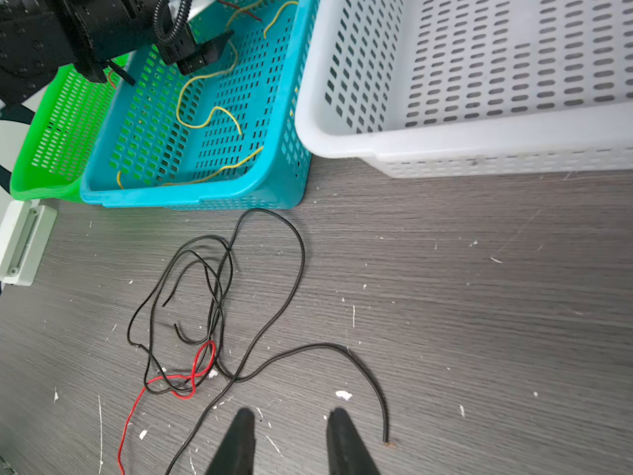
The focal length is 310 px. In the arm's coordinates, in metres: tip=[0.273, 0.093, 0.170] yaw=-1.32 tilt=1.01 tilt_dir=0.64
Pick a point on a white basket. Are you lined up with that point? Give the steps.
White basket: at (479, 65)
Spot straight below the gripper: (413, 410)
Error right in the image ≈ 0.093 m
Error up in the image ≈ 0.246 m
Image right, in the arm's axes = (cos(yaw), sin(yaw)) = (cos(-1.32), sin(-1.32)) = (0.248, -0.969)
Image up, in the arm's axes = (-sin(yaw), cos(yaw)) = (0.969, 0.248)
Move = error right × image right + error up × image up = 0.093 × (0.248, -0.969) + 0.246 × (0.969, 0.248) = (0.261, -0.029) m
Goal = tip + move = (0.273, 0.093) + (0.261, -0.029) = (0.534, 0.064) m
Distance to move = √(0.261² + (-0.029)²) = 0.263 m
Lined up (within 0.02 m)? 0.263 ≥ 0.02, so no
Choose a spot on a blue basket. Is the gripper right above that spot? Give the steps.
Blue basket: at (145, 147)
Spot straight below the gripper: (413, 410)
Error right in the image ≈ -0.262 m
Error up in the image ≈ 0.266 m
Image right, in the arm's axes = (cos(yaw), sin(yaw)) = (cos(-1.32), sin(-1.32)) = (0.248, -0.969)
Image up, in the arm's axes = (-sin(yaw), cos(yaw)) = (0.969, 0.248)
Move = error right × image right + error up × image up = -0.262 × (0.248, -0.969) + 0.266 × (0.969, 0.248) = (0.193, 0.320) m
Goal = tip + move = (0.273, 0.093) + (0.193, 0.320) = (0.466, 0.413) m
Distance to move = √(0.193² + 0.320²) = 0.374 m
Lined up (within 0.02 m)? 0.374 ≥ 0.02, so no
